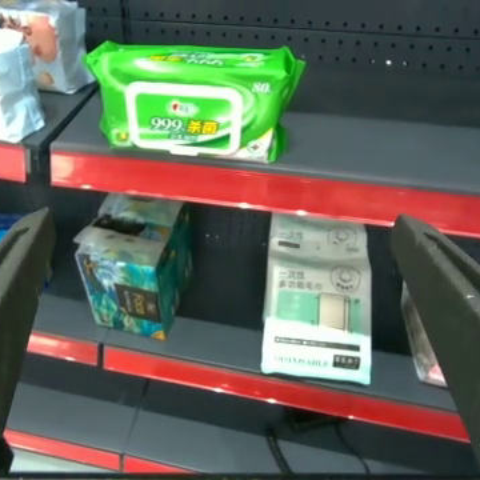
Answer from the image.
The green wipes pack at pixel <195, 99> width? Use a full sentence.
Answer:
The green wipes pack at pixel <195, 99> has a width of 10 cm.
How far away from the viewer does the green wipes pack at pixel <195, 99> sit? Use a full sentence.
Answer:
The distance from the camera to the green wipes pack at pixel <195, 99> is 42 cm.
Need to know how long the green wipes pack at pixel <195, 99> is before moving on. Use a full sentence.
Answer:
The estimate for the length of the green wipes pack at pixel <195, 99> is 18 cm.
